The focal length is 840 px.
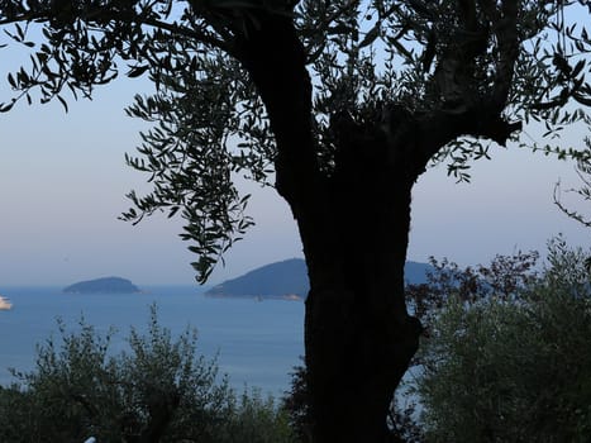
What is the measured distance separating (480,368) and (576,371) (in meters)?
2.74

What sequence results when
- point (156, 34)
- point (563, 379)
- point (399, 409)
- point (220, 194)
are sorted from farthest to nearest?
point (399, 409), point (563, 379), point (220, 194), point (156, 34)

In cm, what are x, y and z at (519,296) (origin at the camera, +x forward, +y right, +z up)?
(1616, 432, -145)

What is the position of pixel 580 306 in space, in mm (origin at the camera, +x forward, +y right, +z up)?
(14048, 4781, -1434)

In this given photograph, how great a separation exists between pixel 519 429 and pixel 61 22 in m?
12.2

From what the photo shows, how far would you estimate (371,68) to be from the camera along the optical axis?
8438mm

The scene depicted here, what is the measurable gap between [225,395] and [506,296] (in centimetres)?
704

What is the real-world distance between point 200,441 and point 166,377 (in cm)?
123

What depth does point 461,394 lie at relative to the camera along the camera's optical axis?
1538 centimetres

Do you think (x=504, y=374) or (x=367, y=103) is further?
(x=504, y=374)

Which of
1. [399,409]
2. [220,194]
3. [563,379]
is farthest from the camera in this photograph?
[399,409]

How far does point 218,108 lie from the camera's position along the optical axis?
25.8 ft

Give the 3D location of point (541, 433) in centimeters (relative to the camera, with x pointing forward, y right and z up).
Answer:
(1393, 409, -353)

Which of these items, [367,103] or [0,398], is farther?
[0,398]

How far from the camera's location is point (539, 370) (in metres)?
14.0

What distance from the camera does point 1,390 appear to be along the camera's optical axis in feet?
53.0

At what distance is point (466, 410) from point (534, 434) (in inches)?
59.5

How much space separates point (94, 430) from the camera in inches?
552

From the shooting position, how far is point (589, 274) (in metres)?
14.2

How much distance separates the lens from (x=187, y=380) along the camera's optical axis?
47.7 feet

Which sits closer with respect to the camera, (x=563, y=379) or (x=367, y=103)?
(x=367, y=103)

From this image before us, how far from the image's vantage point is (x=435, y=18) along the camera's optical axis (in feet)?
13.7

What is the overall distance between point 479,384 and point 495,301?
5.87 ft
